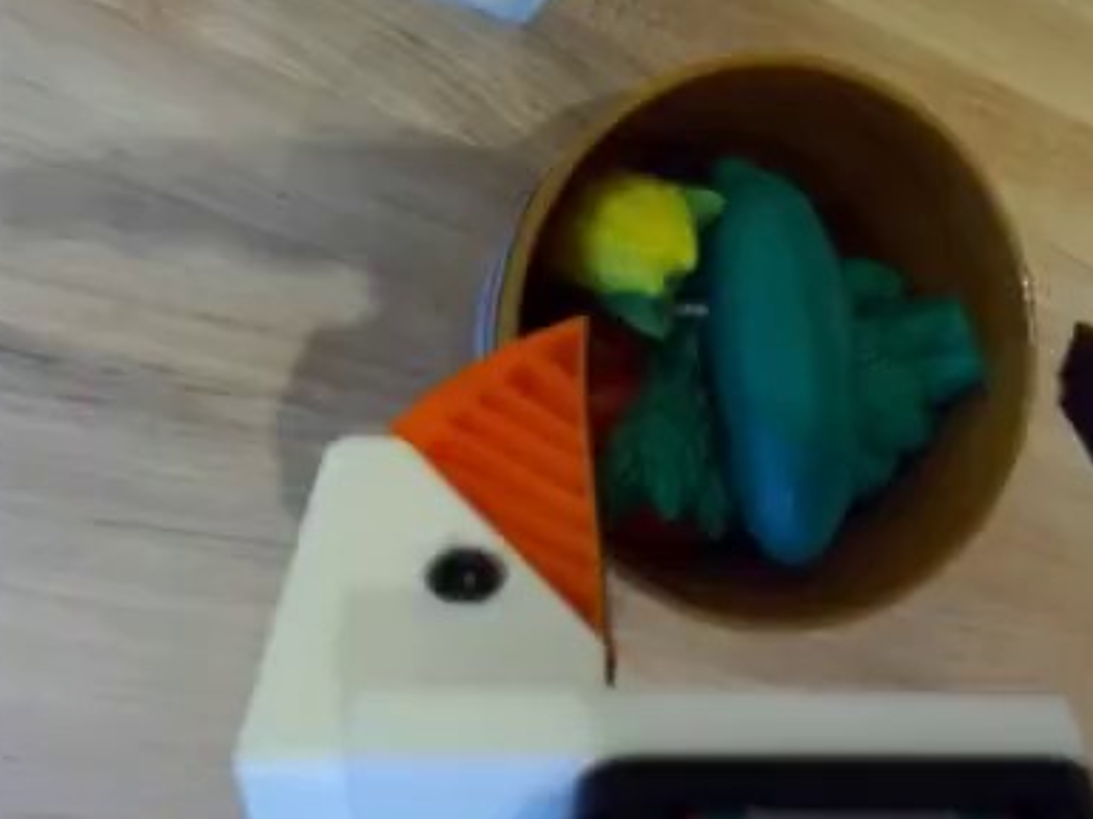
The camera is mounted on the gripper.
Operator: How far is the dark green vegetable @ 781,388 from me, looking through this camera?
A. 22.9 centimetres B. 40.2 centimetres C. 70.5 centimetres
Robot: A
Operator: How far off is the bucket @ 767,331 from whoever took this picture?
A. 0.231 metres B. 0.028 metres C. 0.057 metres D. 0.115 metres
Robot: A
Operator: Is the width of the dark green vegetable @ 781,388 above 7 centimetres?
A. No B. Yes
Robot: A
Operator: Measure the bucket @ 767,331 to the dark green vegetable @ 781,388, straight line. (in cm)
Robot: 1.3 centimetres
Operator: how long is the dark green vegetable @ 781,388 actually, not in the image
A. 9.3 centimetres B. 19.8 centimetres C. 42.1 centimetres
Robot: A
